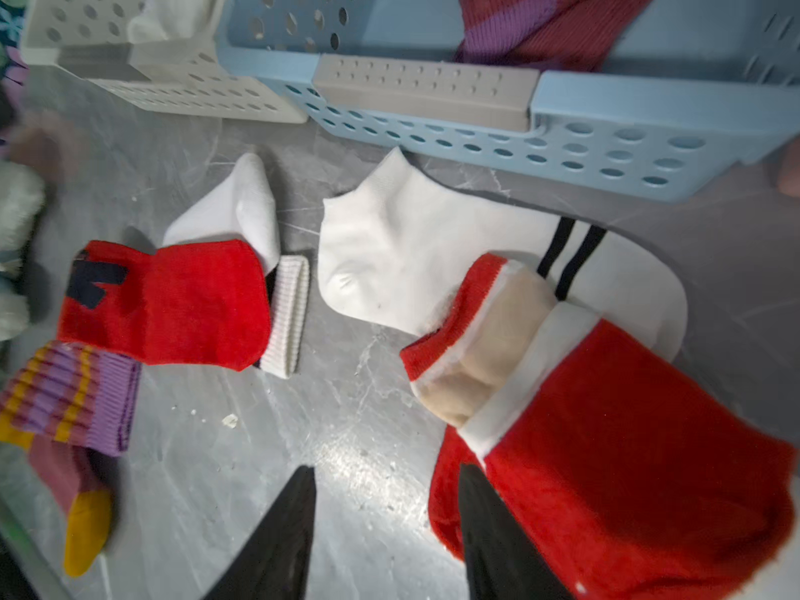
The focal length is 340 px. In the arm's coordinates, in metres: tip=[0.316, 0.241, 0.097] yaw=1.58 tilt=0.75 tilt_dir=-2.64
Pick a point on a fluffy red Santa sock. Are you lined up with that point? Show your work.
Fluffy red Santa sock: pixel (609, 468)
Going straight down, the gripper lands at: (441, 433)
Offset right in the image ≈ 0.064 m
Offset up in the image ≈ -0.003 m
Image right, in the arm's axes = (cos(yaw), sin(yaw)) = (cos(1.58), sin(1.58)) = (-0.009, 1.000)
Image up, in the arm's axes = (-sin(yaw), cos(yaw)) = (-1.000, -0.009)
Move = offset right · image right + offset up · image up = 0.064 · (-0.009, 1.000) + (-0.003) · (-1.000, -0.009) = (0.002, 0.064) m
New position = tip + move = (0.316, 0.241) + (0.002, 0.064) = (0.318, 0.305) m
Length of the move = √(0.002² + 0.064²) = 0.064 m
Lined up (within 0.02 m)? 0.064 ≥ 0.02, so no
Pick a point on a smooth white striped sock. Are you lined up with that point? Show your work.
Smooth white striped sock: pixel (402, 259)
Going straight down, the gripper lands at: (441, 433)
Offset right in the image ≈ -0.021 m
Offset up in the image ≈ 0.084 m
Image right, in the arm's axes = (cos(yaw), sin(yaw)) = (cos(1.58), sin(1.58)) = (-0.009, 1.000)
Image up, in the arm's axes = (-sin(yaw), cos(yaw)) = (-1.000, -0.009)
Move = offset right · image right + offset up · image up = -0.021 · (-0.009, 1.000) + 0.084 · (-1.000, -0.009) = (-0.084, -0.022) m
New position = tip + move = (0.316, 0.241) + (-0.084, -0.022) = (0.232, 0.219) m
Length of the move = √((-0.084)² + (-0.022)²) = 0.087 m
Lined up (within 0.02 m)? 0.087 ≥ 0.02, so no
